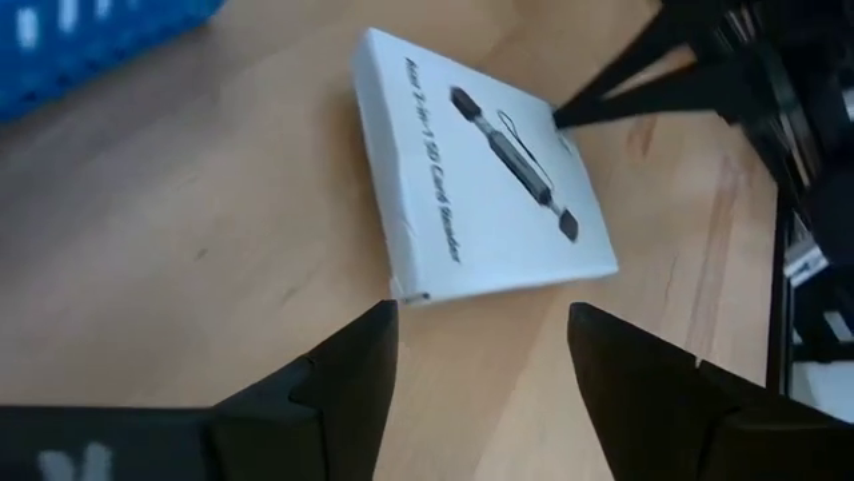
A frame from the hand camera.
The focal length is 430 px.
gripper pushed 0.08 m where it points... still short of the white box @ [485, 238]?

nope

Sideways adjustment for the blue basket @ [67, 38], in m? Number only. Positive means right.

-0.089

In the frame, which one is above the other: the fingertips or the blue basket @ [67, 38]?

the blue basket @ [67, 38]

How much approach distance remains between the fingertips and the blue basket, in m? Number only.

0.006

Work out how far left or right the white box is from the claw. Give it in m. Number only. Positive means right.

0.007

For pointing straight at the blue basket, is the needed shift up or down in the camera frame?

up

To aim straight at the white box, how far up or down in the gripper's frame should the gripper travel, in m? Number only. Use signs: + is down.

-0.009

